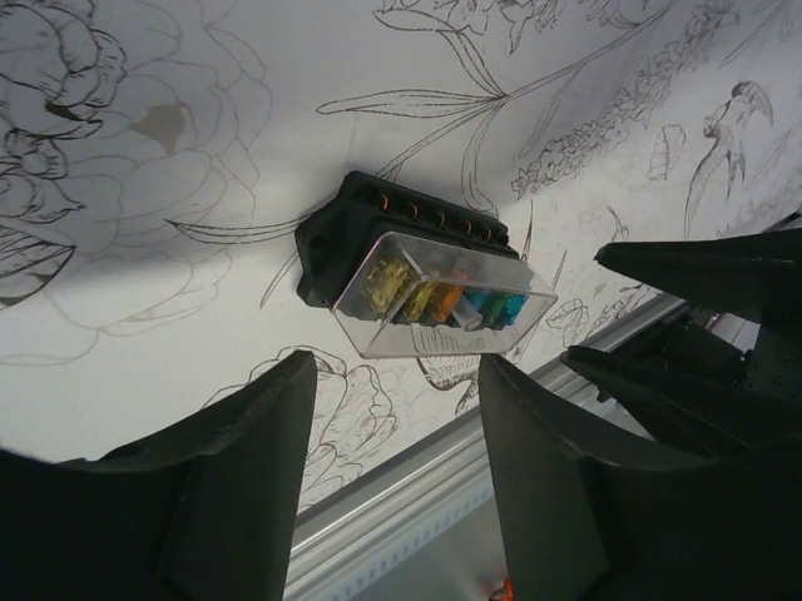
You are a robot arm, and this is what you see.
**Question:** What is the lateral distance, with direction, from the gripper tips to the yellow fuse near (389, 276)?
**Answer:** Probably 0.2 centimeters right.

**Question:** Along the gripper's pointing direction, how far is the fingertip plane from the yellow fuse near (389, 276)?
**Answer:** Something like 2.9 centimeters.

